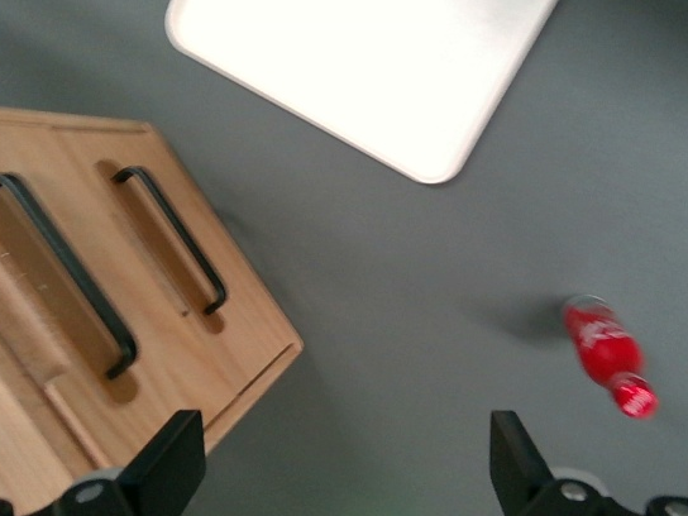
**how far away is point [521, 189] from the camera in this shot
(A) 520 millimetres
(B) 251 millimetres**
(A)

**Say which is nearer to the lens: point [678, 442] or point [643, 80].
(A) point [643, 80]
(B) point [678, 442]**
(A)

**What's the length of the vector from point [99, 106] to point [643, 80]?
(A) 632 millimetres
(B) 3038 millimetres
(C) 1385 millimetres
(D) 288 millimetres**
(A)

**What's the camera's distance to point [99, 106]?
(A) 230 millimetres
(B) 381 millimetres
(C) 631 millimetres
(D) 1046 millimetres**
(C)

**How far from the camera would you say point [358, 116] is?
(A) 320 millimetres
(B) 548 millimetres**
(B)

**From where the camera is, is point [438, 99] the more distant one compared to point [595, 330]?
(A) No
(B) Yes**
(B)

